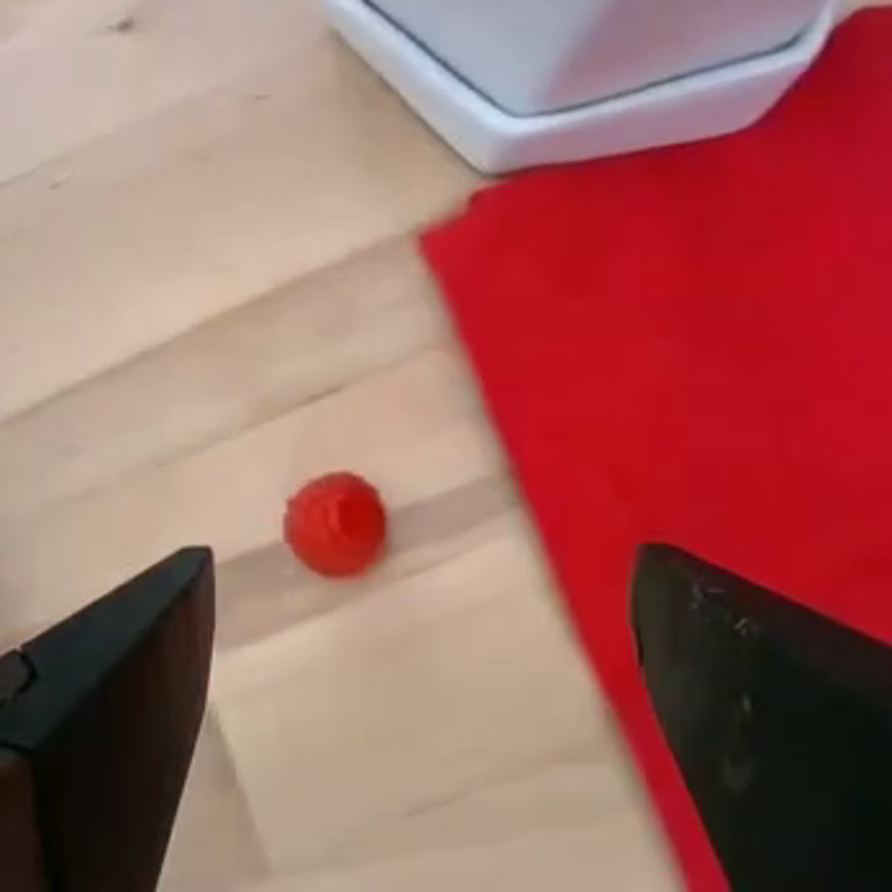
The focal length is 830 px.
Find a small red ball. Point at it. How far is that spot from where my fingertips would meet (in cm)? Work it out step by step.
Where the fingertips would meet: pixel (402, 585), depth ≈ 11.0 cm
Small red ball: pixel (337, 524), depth ≈ 17.1 cm
Ahead = object depth - fingertip depth = 17.1 - 11.0 = 6.1 cm
Right of the fingertips ≈ -0.8 cm
Down from the fingertips ≈ -0.2 cm
Distance = sqrt(ahead^2 + right^2 + down^2) = sqrt(6.1^2 + (-0.8)^2 + (-0.2)^2) = 6.2 cm
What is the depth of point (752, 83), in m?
0.179
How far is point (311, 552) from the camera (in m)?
0.173
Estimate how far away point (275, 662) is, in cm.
17.9
